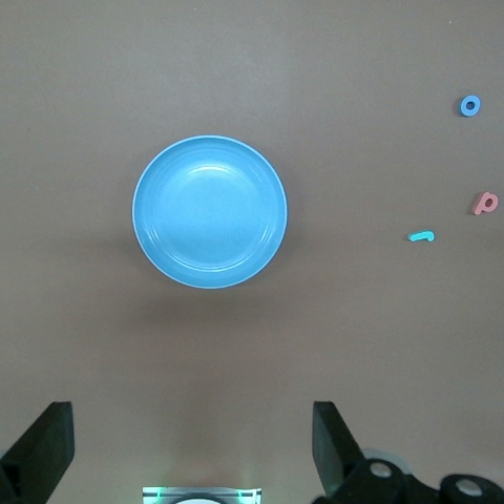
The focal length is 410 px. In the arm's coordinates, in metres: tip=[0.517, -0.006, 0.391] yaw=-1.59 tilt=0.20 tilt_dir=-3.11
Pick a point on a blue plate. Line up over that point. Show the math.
Blue plate: pixel (208, 210)
Spot straight below the gripper: (207, 218)
Error right in the picture ≈ 0.001 m
Error up in the picture ≈ 0.010 m
Picture right, in the arm's axes = (cos(yaw), sin(yaw)) = (cos(-1.59), sin(-1.59)) = (-0.019, -1.000)
Picture up, in the arm's axes = (-sin(yaw), cos(yaw)) = (1.000, -0.019)
Move = error right * picture right + error up * picture up = 0.001 * (-0.019, -1.000) + 0.010 * (1.000, -0.019) = (0.010, -0.001) m
Goal = tip + move = (0.517, -0.006) + (0.010, -0.001) = (0.527, -0.007) m
Distance to move = sqrt(0.010^2 + (-0.001)^2) = 0.010 m
Lined up to begin with (within 0.02 m)? 0.010 < 0.02, so yes
